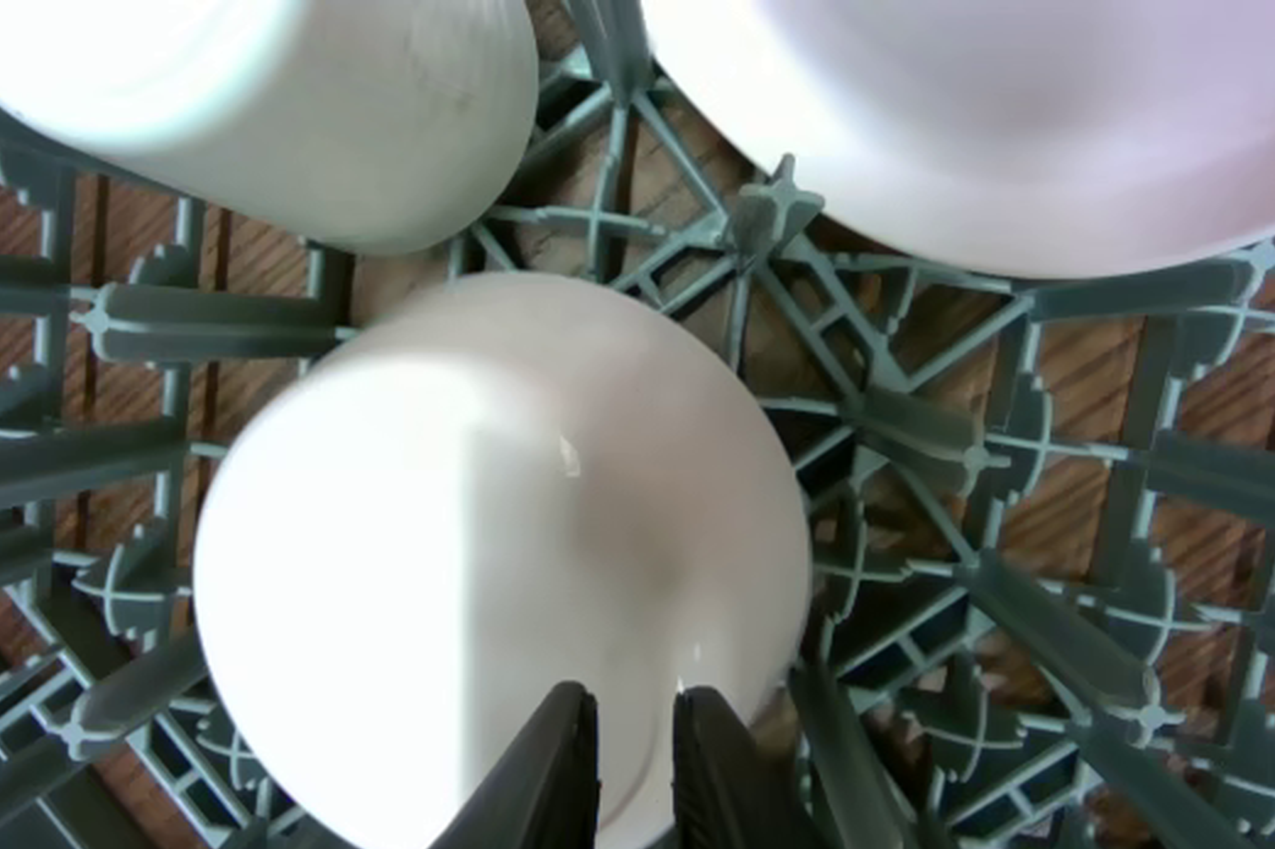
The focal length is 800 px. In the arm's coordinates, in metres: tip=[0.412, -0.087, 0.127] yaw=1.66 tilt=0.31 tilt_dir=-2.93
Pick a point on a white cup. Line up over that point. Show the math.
White cup: at (223, 99)
Where the gripper would land: (650, 514)
Offset right in the picture ≈ -0.053 m
Offset up in the picture ≈ 0.076 m
Picture right, in the arm's axes = (cos(yaw), sin(yaw)) = (cos(1.66), sin(1.66)) = (-0.089, 0.996)
Picture up, in the arm's axes = (-sin(yaw), cos(yaw)) = (-0.996, -0.089)
Move = offset right × picture right + offset up × picture up = -0.053 × (-0.089, 0.996) + 0.076 × (-0.996, -0.089) = (-0.071, -0.060) m
New position = tip + move = (0.412, -0.087) + (-0.071, -0.060) = (0.341, -0.147) m
Distance to move = √((-0.071)² + (-0.060)²) = 0.093 m
Lined up already (within 0.02 m)? 0.093 ≥ 0.02, so no
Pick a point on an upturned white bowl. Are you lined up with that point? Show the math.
Upturned white bowl: at (493, 537)
Where the gripper would land: (650, 514)
Offset right in the picture ≈ -0.020 m
Offset up in the picture ≈ 0.019 m (as if seen from straight overhead; perspective puts the point's pixel below the landing spot)
Picture right, in the arm's axes = (cos(yaw), sin(yaw)) = (cos(1.66), sin(1.66)) = (-0.089, 0.996)
Picture up, in the arm's axes = (-sin(yaw), cos(yaw)) = (-0.996, -0.089)
Move = offset right × picture right + offset up × picture up = -0.020 × (-0.089, 0.996) + 0.019 × (-0.996, -0.089) = (-0.017, -0.022) m
New position = tip + move = (0.412, -0.087) + (-0.017, -0.022) = (0.395, -0.109) m
Distance to move = √((-0.017)² + (-0.022)²) = 0.028 m
Lined up (within 0.02 m)? 0.028 ≥ 0.02, so no
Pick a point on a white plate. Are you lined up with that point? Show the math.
White plate: at (1007, 123)
Where the gripper would land: (650, 514)
Offset right in the picture ≈ 0.084 m
Offset up in the picture ≈ 0.099 m
Picture right, in the arm's axes = (cos(yaw), sin(yaw)) = (cos(1.66), sin(1.66)) = (-0.089, 0.996)
Picture up, in the arm's axes = (-sin(yaw), cos(yaw)) = (-0.996, -0.089)
Move = offset right × picture right + offset up × picture up = 0.084 × (-0.089, 0.996) + 0.099 × (-0.996, -0.089) = (-0.106, 0.075) m
New position = tip + move = (0.412, -0.087) + (-0.106, 0.075) = (0.306, -0.012) m
Distance to move = √((-0.106)² + 0.075²) = 0.130 m
Lined up (within 0.02 m)? 0.130 ≥ 0.02, so no
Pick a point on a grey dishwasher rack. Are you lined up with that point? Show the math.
Grey dishwasher rack: at (1227, 612)
Where the gripper would land: (650, 514)
Offset right in the picture ≈ 0.152 m
Offset up in the picture ≈ -0.024 m
Picture right, in the arm's axes = (cos(yaw), sin(yaw)) = (cos(1.66), sin(1.66)) = (-0.089, 0.996)
Picture up, in the arm's axes = (-sin(yaw), cos(yaw)) = (-0.996, -0.089)
Move = offset right × picture right + offset up × picture up = 0.152 × (-0.089, 0.996) + (-0.024) × (-0.996, -0.089) = (0.010, 0.154) m
New position = tip + move = (0.412, -0.087) + (0.010, 0.154) = (0.422, 0.067) m
Distance to move = √(0.010² + 0.154²) = 0.154 m
Lined up (within 0.02 m)? 0.154 ≥ 0.02, so no
